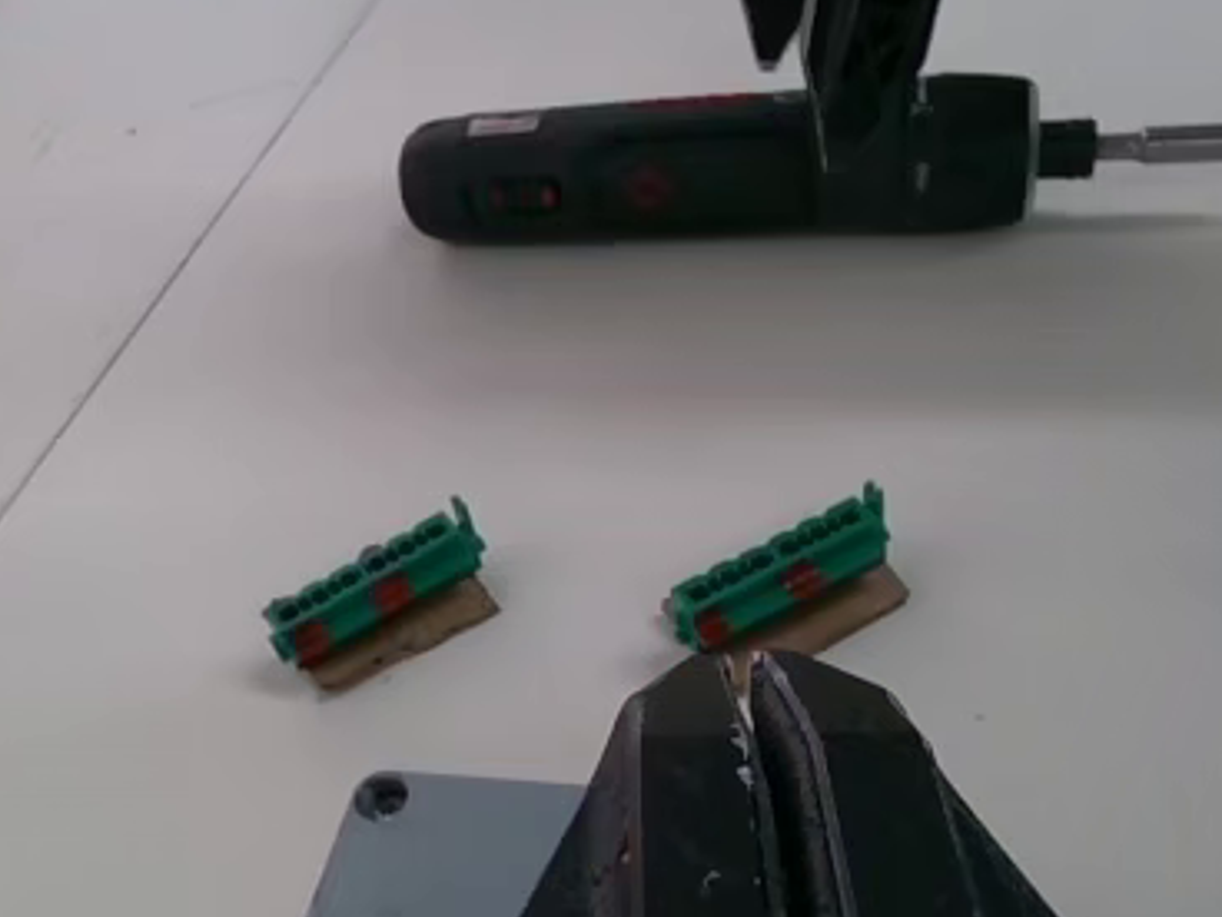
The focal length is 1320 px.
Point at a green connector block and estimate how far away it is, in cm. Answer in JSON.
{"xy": [343, 606], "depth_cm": 27.4}
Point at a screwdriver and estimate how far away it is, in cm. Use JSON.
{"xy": [722, 164], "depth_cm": 34.8}
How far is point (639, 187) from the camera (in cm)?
35.7
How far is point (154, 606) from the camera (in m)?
0.303
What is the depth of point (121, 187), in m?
0.441
